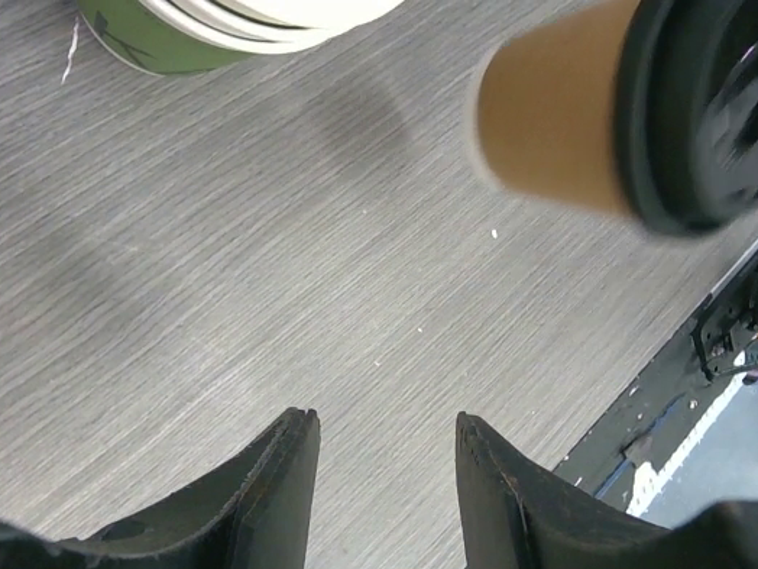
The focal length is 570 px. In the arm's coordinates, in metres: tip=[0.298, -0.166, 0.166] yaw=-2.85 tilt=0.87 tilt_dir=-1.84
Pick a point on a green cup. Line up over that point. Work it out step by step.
Green cup: at (126, 28)
Spot straight below the gripper: (218, 341)
Error right in the picture ≈ -0.041 m
Error up in the picture ≈ 0.115 m
Picture right, in the arm's axes = (cos(yaw), sin(yaw)) = (cos(-2.85), sin(-2.85)) = (-0.958, -0.287)
Picture up, in the arm's axes = (-sin(yaw), cos(yaw)) = (0.287, -0.958)
Move = error right · picture right + error up · picture up = -0.041 · (-0.958, -0.287) + 0.115 · (0.287, -0.958) = (0.072, -0.098) m
New position = tip + move = (0.298, -0.166) + (0.072, -0.098) = (0.370, -0.264) m
Distance to move = √(0.072² + (-0.098)²) = 0.122 m
Lined up before the move (within 0.02 m)? 0.122 ≥ 0.02, so no
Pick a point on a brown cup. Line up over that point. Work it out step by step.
Brown cup: at (541, 116)
Spot straight below the gripper: (218, 341)
Error right in the picture ≈ 0.073 m
Error up in the picture ≈ 0.088 m
Picture right, in the arm's axes = (cos(yaw), sin(yaw)) = (cos(-2.85), sin(-2.85)) = (-0.958, -0.287)
Picture up, in the arm's axes = (-sin(yaw), cos(yaw)) = (0.287, -0.958)
Move = error right · picture right + error up · picture up = 0.073 · (-0.958, -0.287) + 0.088 · (0.287, -0.958) = (-0.045, -0.105) m
New position = tip + move = (0.298, -0.166) + (-0.045, -0.105) = (0.253, -0.271) m
Distance to move = √((-0.045)² + (-0.105)²) = 0.114 m
Lined up before the move (within 0.02 m)? 0.114 ≥ 0.02, so no
